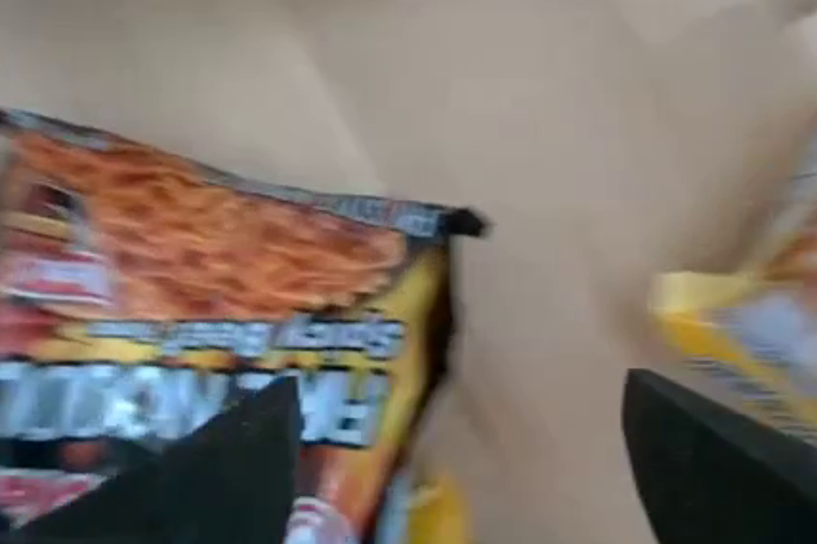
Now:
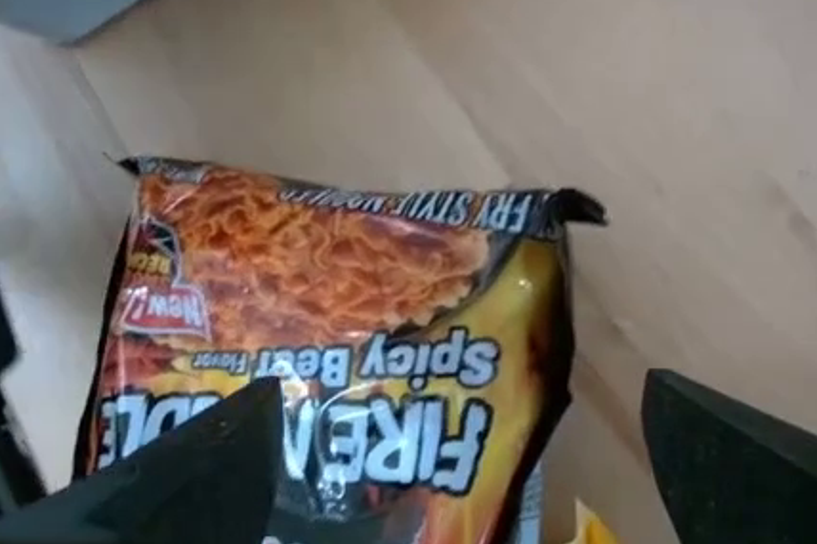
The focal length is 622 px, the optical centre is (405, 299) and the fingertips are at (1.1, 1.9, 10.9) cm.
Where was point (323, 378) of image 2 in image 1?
[239, 349]
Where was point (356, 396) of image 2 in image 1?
[267, 364]
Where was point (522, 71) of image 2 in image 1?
[393, 89]
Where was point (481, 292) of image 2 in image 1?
[397, 283]
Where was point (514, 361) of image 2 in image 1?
[414, 340]
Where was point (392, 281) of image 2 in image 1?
[319, 267]
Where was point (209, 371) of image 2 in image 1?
[107, 339]
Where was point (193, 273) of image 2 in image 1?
[104, 243]
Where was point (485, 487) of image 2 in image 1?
[384, 442]
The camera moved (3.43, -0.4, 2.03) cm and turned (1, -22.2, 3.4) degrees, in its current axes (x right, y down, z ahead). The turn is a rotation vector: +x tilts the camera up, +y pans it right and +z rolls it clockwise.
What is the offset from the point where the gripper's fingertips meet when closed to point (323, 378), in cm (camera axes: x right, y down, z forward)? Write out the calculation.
Match in image 1: (239, 349)
Lens distortion: small
With the camera's turn undone = (239, 349) rotated by (-1, 22.2, -3.4) degrees = (488, 361)
Parallax in x = 488 - 323 = 165 px
Pixels from centre = 488 - 405 = 83 px
Depth = (focal length * move right - pixels from centre * move ahead) / parallax = (622 * 3.43 - 83 * 2.03) / 165 = (2133.46 - 168.49) / 165 = 1964.97 / 165 = 11.9 cm
Right of the camera = (x - centre x) * depth / focal length = (323 - 405) * 11.9 / 622 = -1.6 cm
Down from the camera = (y - centre y) * depth / focal length = (378 - 299) * 11.9 / 622 = 1.5 cm
From the fingertips = (right, down, depth) - fingertips = (-1.6, 1.5, 11.9) - (1.1, 1.9, 10.9) = (-2.7, -0.4, 1.0) cm
Between the fingers? maybe
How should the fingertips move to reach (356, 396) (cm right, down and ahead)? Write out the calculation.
Match in image 1: (267, 364)
Lens distortion: small
With the camera's turn undone = (267, 364) rotated by (-1, 22.2, -3.4) degrees = (515, 375)
Parallax in x = 515 - 356 = 159 px
Pixels from centre = 515 - 405 = 110 px
Depth = (focal length * move right - pixels from centre * move ahead) / parallax = (622 * 3.43 - 110 * 2.03) / 159 = (2133.46 - 223.3) / 159 = 1910.16 / 159 = 12.0 cm
Right of the camera = (x - centre x) * depth / focal length = (356 - 405) * 12.0 / 622 = -0.9 cm
Down from the camera = (y - centre y) * depth / focal length = (396 - 299) * 12.0 / 622 = 1.9 cm
From the fingertips = (right, down, depth) - fingertips = (-0.9, 1.9, 12.0) - (1.1, 1.9, 10.9) = (-2.0, 0.0, 1.1) cm
Between the fingers? maybe
